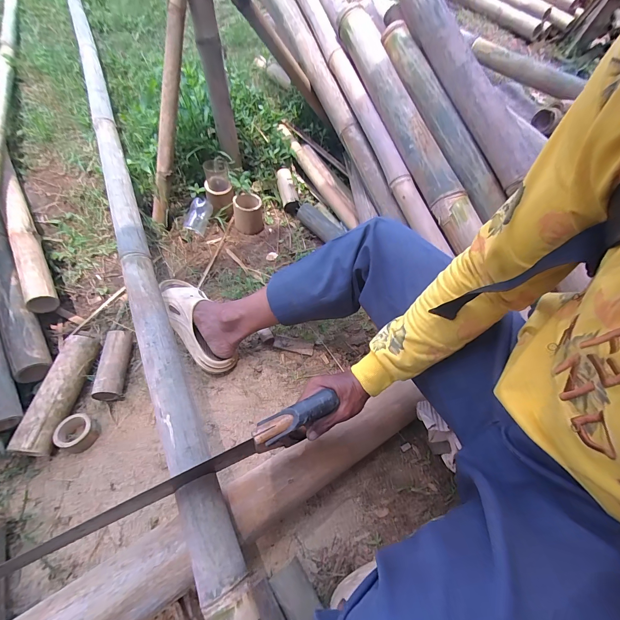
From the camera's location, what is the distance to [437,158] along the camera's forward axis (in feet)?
2.33

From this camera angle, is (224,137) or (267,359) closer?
(267,359)

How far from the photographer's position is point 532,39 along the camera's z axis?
1498 mm

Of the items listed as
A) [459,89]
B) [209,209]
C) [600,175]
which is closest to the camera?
[600,175]

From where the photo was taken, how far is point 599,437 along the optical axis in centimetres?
20.9

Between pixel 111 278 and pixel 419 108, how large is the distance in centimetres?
90.2

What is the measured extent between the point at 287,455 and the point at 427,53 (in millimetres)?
925

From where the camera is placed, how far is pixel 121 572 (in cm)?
37.1

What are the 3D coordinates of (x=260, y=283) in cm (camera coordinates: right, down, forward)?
(-13.5, -7.1, 82.6)

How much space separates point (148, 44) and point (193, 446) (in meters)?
1.80

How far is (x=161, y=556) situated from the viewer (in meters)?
0.39

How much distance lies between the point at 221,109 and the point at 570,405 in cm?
101.3

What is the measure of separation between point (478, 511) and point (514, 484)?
0.08 m

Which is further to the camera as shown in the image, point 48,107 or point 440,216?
point 48,107

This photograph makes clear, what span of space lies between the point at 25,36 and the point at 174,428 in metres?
1.91

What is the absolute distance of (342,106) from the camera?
845mm

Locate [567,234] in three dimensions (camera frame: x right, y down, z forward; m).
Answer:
(0.224, -0.066, 0.260)

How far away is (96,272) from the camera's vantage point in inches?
32.89

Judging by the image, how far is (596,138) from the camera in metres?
0.20

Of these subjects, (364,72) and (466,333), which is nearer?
(466,333)

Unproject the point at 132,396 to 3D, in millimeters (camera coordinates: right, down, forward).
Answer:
(-382, 188, 650)

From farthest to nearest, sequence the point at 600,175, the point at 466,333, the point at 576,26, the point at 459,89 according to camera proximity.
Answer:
the point at 576,26 > the point at 459,89 > the point at 466,333 > the point at 600,175

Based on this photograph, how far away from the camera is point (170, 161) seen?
84.6cm
